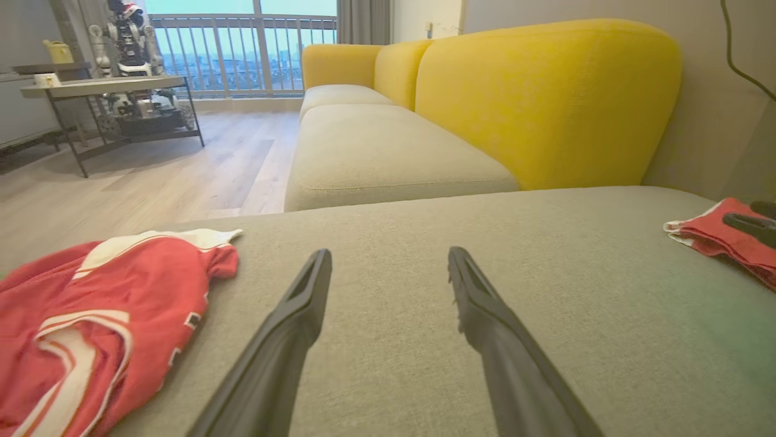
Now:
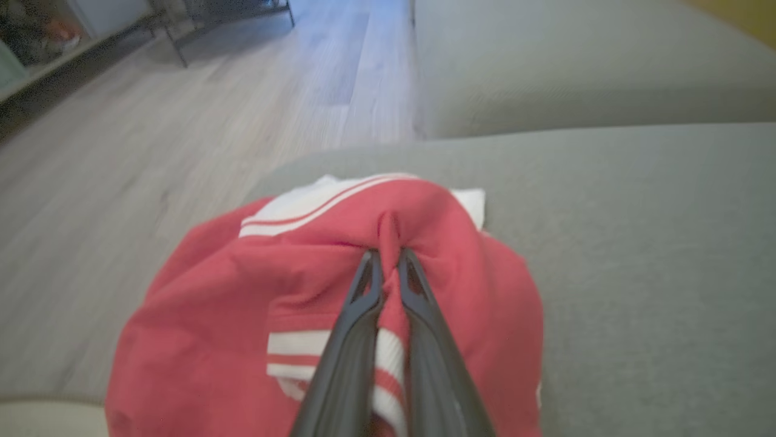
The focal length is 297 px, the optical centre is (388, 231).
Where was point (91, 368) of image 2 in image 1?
out of view
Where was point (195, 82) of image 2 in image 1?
[92, 190]
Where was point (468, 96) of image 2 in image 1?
[296, 192]
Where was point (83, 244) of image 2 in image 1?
out of view
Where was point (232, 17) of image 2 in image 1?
[143, 137]
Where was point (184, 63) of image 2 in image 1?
[85, 174]
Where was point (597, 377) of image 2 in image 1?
[253, 298]
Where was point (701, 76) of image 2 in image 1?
[438, 175]
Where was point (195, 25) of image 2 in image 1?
[105, 142]
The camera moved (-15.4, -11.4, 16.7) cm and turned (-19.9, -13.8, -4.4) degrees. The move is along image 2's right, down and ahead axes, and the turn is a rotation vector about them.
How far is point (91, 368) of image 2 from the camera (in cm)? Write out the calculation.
Match in image 1: out of view, so can't triangulate
Estimated depth ~ 55.3 cm
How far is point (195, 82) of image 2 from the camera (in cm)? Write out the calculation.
Match in image 1: (92, 190)
Lens distortion: too large to triangulate
Estimated depth ~ 138.8 cm
